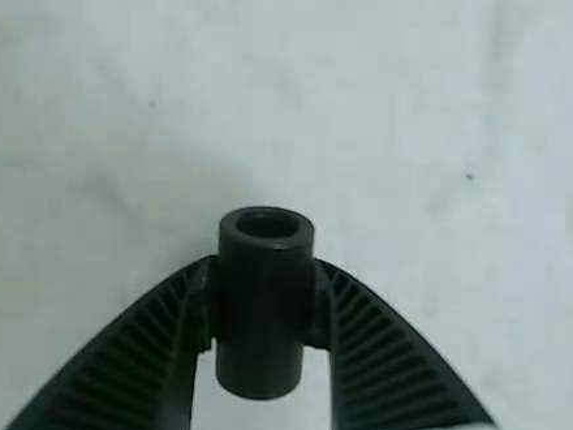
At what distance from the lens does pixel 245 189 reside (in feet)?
0.447

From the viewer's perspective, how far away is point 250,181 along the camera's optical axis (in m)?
0.136

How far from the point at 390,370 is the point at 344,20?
76 millimetres

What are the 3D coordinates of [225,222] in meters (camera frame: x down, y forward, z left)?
(0.001, 0.123, 0.013)

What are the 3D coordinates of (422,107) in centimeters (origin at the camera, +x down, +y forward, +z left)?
(-2.5, 13.4, -3.1)

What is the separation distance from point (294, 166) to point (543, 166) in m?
0.058

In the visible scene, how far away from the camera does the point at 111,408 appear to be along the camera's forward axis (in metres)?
0.089

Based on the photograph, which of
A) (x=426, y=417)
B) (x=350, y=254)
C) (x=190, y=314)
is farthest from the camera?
(x=350, y=254)

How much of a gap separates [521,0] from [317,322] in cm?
8.3

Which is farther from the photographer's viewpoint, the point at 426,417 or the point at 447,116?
the point at 447,116

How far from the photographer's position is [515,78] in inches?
5.23

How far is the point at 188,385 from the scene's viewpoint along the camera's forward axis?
4.20 inches

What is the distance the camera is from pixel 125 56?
129mm

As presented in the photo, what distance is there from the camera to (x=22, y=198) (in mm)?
135

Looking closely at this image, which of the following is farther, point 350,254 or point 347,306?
point 350,254

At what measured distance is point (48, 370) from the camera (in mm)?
145

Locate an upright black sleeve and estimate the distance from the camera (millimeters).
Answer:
(263, 302), 119 millimeters
